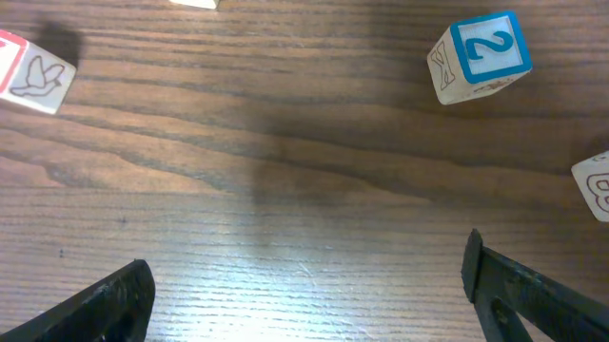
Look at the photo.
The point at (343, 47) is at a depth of 0.170 m.
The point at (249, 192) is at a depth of 0.165 m.
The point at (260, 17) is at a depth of 0.175 m.
